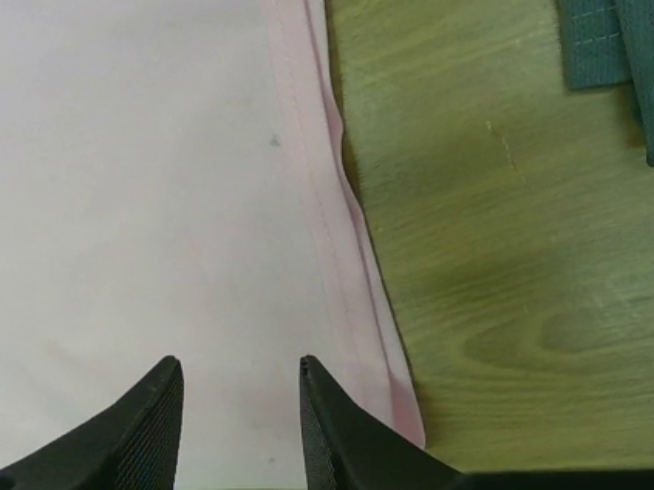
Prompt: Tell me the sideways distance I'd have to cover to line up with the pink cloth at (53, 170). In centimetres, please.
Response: Left: 7.7 cm

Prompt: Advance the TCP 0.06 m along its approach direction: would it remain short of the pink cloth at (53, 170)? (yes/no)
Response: Yes

